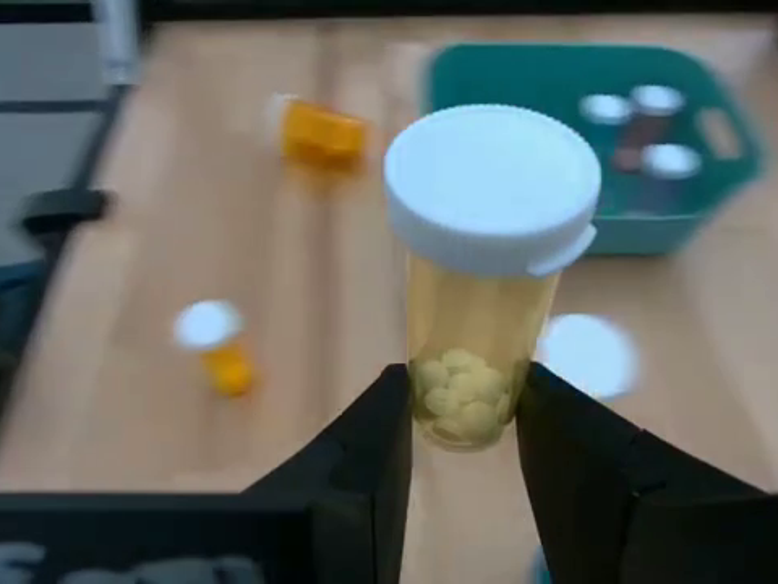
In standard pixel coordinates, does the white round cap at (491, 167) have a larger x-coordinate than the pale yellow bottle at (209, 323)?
Yes
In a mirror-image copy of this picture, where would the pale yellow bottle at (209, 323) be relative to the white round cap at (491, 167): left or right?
Right
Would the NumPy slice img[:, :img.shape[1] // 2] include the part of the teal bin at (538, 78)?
No
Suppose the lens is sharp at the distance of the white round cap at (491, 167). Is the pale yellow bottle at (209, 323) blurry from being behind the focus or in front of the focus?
Behind the focus
